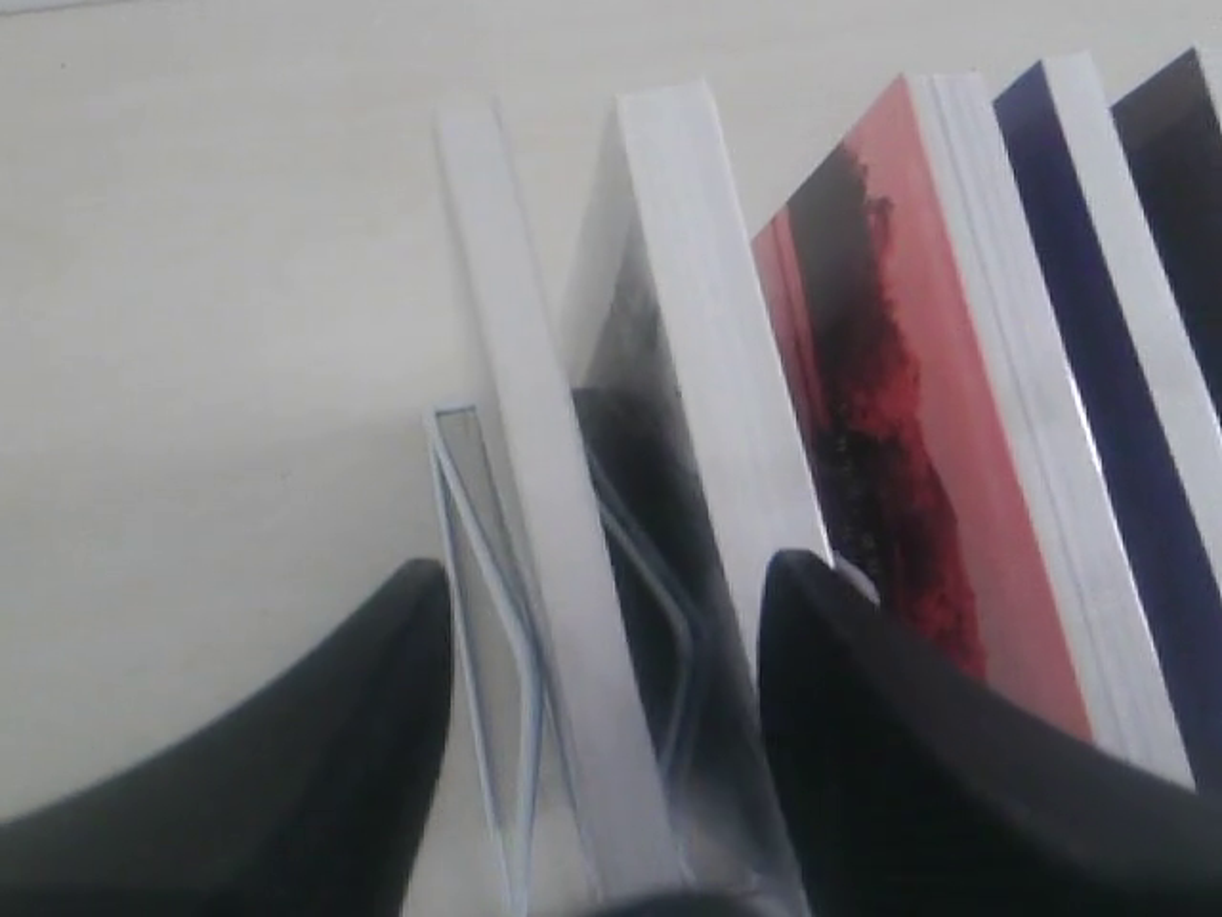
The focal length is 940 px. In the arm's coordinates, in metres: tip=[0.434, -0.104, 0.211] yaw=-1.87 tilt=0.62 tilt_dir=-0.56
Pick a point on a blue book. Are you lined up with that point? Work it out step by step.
Blue book: pixel (1142, 390)
Spot straight below the gripper: (493, 650)
Error right in the image ≈ 0.107 m
Error up in the image ≈ 0.051 m
Image right, in the arm's axes = (cos(yaw), sin(yaw)) = (cos(-1.87), sin(-1.87)) = (-0.295, -0.956)
Image up, in the arm's axes = (-sin(yaw), cos(yaw)) = (0.956, -0.295)
Move = error right · image right + error up · image up = 0.107 · (-0.295, -0.956) + 0.051 · (0.956, -0.295) = (0.017, -0.117) m
Goal = tip + move = (0.434, -0.104) + (0.017, -0.117) = (0.451, -0.221) m
Distance to move = √(0.017² + (-0.117)²) = 0.118 m
Lined up (within 0.02 m)? 0.118 ≥ 0.02, so no
